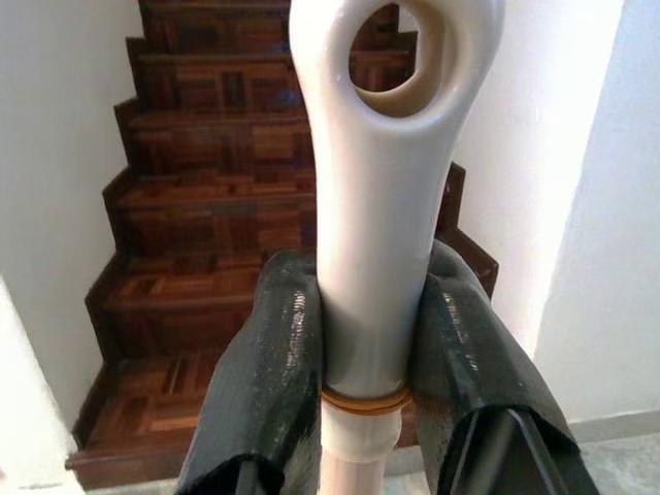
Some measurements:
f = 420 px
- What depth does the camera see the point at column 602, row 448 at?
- 97.6 cm
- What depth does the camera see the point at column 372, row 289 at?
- 7.3 cm
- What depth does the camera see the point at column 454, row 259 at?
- 9.1 cm
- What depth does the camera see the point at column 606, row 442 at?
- 98.7 cm
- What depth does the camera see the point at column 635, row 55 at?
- 58.5 cm
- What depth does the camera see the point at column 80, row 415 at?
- 79.6 cm
